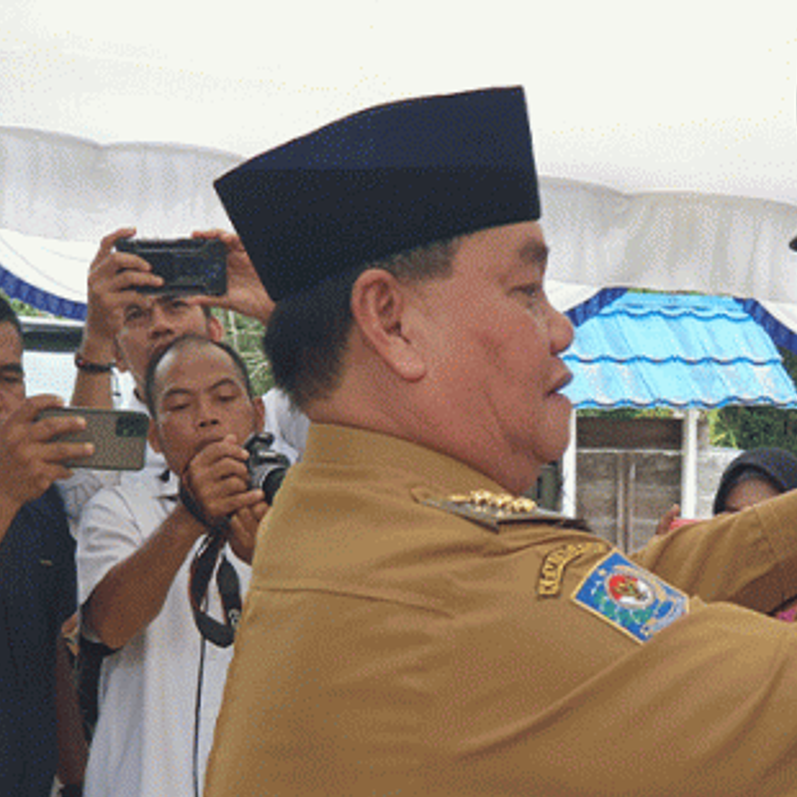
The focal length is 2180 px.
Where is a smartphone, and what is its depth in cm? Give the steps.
Location: (181, 266)
Endpoints: (116, 248), (224, 276)
Size in the image = √((224 − 116)² + (276 − 248)²) = 112 px
Real size ≈ 13.9 cm
Depth = focal length × real size ÷ size in the image = 2180 × 13.9 ÷ 112 = 270.6 cm
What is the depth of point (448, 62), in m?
2.90
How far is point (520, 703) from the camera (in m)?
1.61
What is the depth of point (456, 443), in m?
1.71
